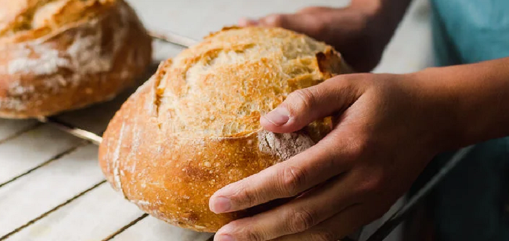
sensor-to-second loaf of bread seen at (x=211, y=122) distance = 48 cm
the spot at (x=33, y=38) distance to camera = 61 cm
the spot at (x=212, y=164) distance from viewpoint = 46 cm
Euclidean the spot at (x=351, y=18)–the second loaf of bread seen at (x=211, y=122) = 22 cm
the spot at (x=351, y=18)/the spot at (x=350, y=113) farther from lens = the spot at (x=351, y=18)
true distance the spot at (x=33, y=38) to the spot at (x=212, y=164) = 22 cm
